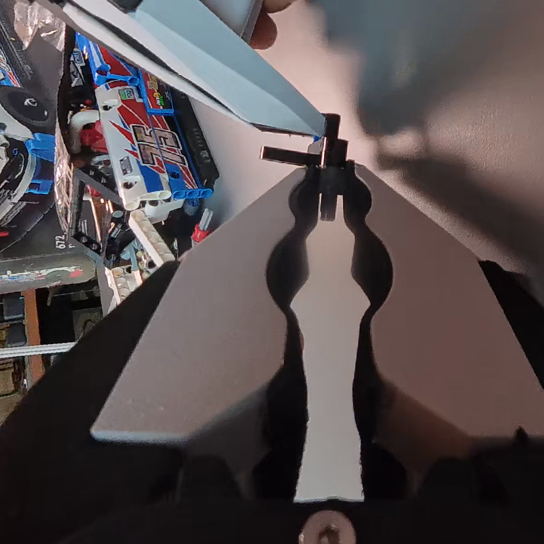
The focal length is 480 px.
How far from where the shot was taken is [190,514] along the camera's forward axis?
58 millimetres

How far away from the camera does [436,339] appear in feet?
0.25

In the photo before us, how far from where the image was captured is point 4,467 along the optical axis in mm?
68

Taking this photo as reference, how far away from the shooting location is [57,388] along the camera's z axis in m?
0.08

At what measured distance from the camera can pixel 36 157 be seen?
2.016 ft

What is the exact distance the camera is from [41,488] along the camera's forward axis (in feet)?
0.22

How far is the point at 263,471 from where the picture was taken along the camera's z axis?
0.22 m

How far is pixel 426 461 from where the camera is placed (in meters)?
0.07

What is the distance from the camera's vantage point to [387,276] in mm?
92
